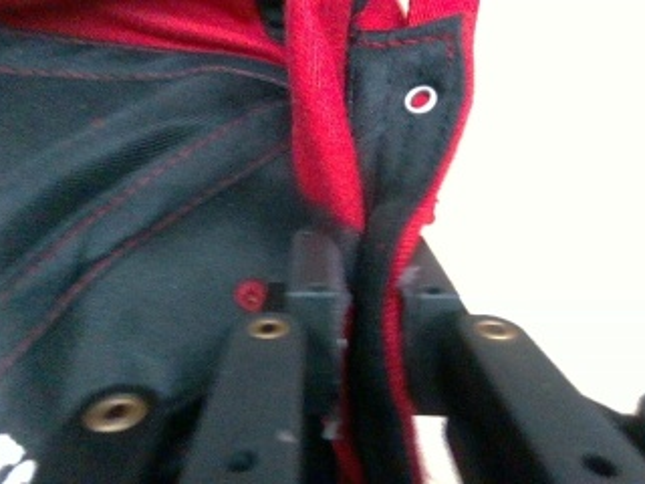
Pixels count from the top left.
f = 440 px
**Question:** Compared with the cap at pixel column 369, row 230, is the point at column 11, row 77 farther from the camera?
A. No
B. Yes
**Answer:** B

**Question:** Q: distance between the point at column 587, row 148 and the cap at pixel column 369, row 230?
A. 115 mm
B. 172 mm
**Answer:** A

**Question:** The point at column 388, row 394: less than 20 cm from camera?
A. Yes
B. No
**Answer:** A

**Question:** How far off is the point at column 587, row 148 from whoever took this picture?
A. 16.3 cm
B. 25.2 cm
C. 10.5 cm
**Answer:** A

